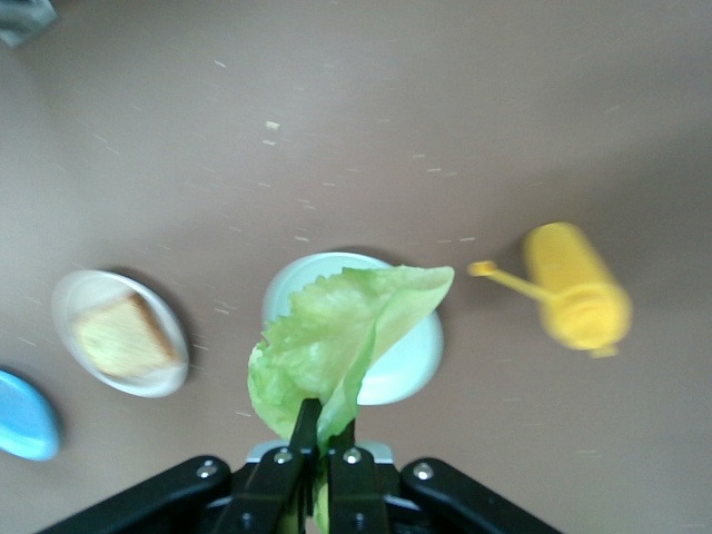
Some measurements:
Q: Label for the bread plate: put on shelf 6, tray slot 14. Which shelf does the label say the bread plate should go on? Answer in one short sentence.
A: The bread plate should go on shelf 6.
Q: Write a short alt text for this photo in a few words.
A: Robot gripper holding a lettuce leaf
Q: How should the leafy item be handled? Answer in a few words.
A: Gently, so it doesn't tear
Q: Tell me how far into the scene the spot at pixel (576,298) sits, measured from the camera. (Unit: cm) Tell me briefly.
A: Looks like 28.6 cm.
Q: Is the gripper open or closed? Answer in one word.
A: Closed
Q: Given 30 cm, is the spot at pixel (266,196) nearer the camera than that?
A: no
